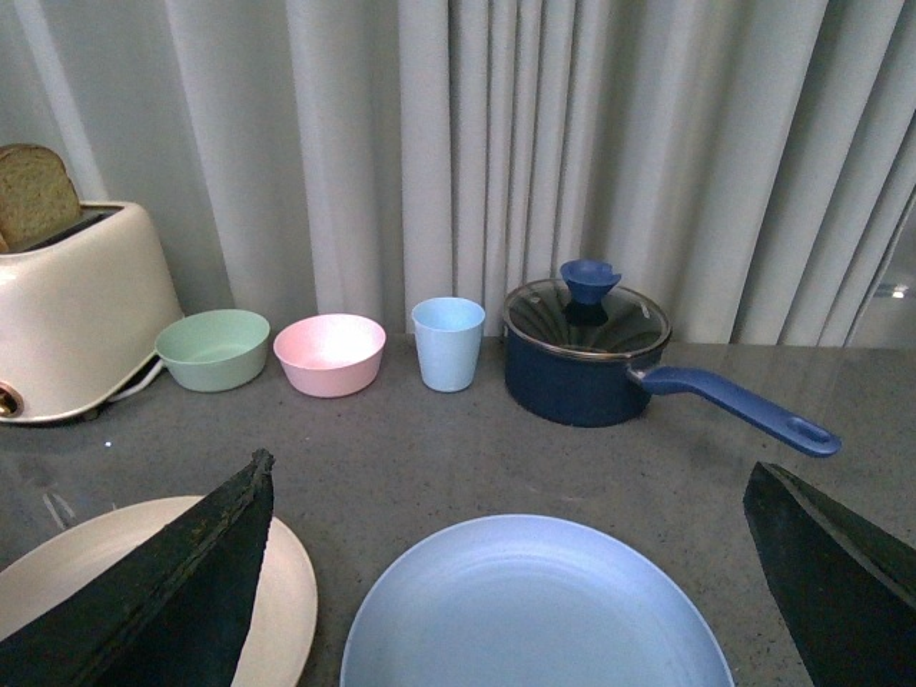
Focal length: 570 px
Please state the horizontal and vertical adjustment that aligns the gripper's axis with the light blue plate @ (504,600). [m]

To line the gripper up with the light blue plate @ (504,600) in its own frame, it should move 0.023 m to the right and 0.271 m down.

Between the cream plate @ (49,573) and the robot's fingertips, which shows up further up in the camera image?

In the camera image, the robot's fingertips appear further up.

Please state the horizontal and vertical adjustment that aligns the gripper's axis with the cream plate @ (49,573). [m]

The alignment correction needed for the cream plate @ (49,573) in the gripper's own frame is 0.281 m to the left and 0.247 m down.

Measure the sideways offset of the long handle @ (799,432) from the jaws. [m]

It's 0.238 m to the right.

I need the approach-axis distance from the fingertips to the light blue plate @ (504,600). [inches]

The light blue plate @ (504,600) is 6.8 in ahead.

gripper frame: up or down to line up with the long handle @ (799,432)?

For pointing at the long handle @ (799,432), the required vertical shift in the gripper's own frame is down.

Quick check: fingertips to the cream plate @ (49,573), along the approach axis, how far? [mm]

174 mm from the fingertips.

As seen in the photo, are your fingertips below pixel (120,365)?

Yes.

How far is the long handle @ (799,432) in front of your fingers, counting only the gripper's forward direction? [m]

I'd say 0.250 m.

